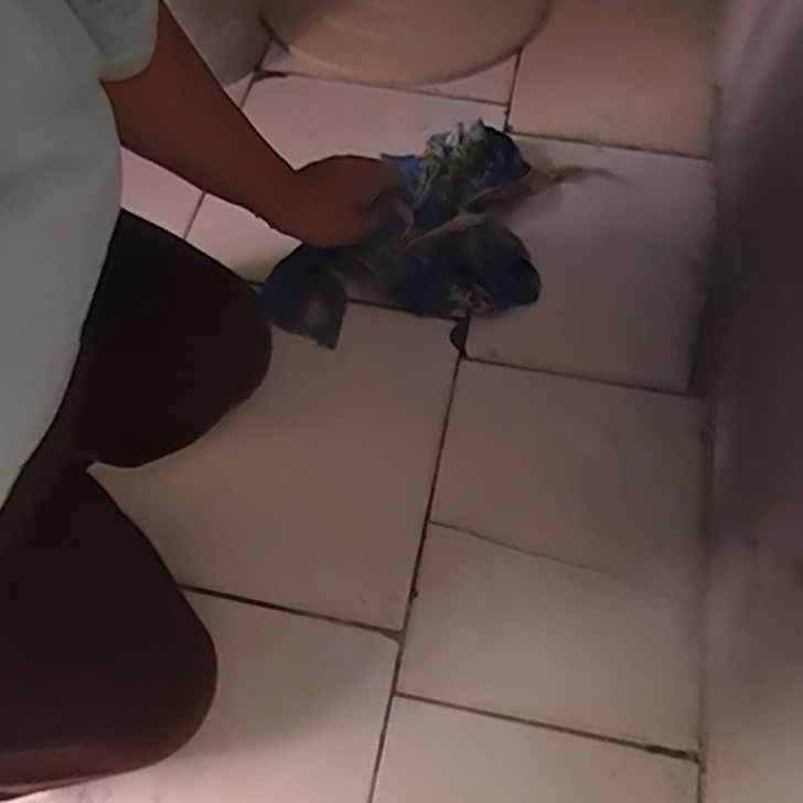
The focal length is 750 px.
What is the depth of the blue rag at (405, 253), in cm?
76.1
